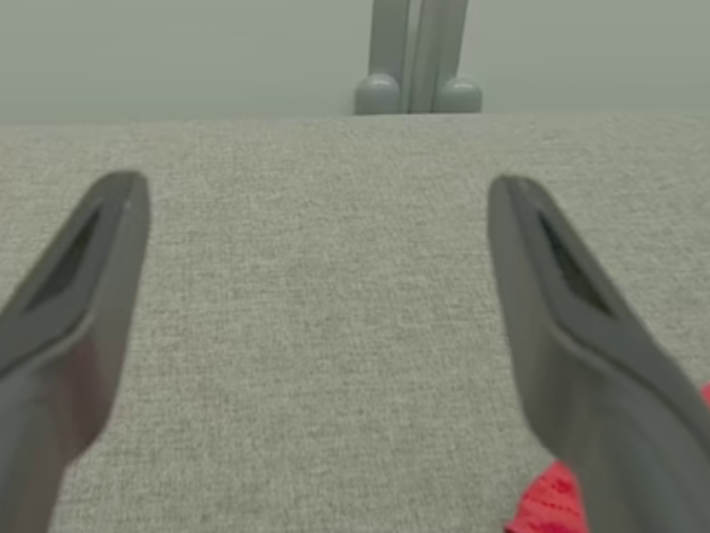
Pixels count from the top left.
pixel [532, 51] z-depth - 28.5 in
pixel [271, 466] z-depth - 9.1 in
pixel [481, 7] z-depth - 27.3 in
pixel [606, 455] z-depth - 3.1 in
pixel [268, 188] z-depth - 13.3 in
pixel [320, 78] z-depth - 28.3 in
